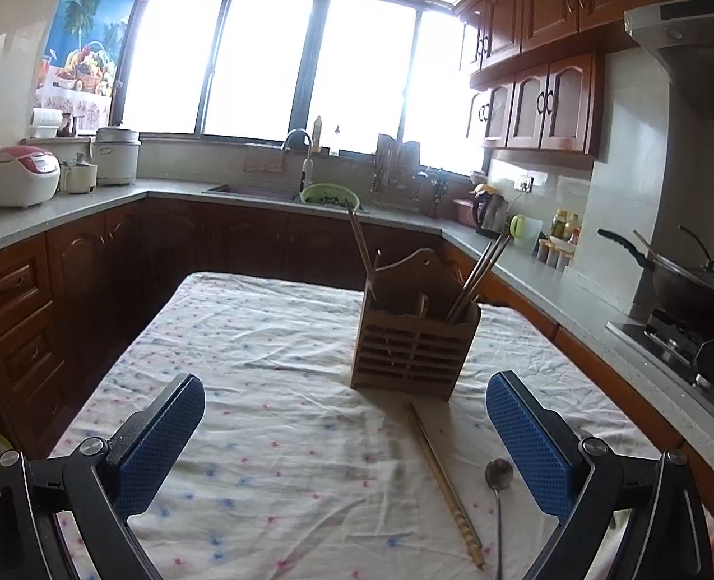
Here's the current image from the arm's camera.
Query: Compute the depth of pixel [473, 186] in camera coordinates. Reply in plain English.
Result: 2092 millimeters from the camera.
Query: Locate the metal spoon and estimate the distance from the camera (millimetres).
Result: [497, 510], 275 millimeters
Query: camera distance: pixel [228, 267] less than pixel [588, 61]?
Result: Nope.
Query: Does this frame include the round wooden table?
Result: Nope.
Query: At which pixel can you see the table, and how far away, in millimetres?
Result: [258, 356], 466 millimeters
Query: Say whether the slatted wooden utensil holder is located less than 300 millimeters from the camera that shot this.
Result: Nope.
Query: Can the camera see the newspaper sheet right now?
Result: Nope.
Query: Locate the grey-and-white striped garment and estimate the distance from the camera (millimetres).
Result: I don't see the grey-and-white striped garment anywhere in the frame.
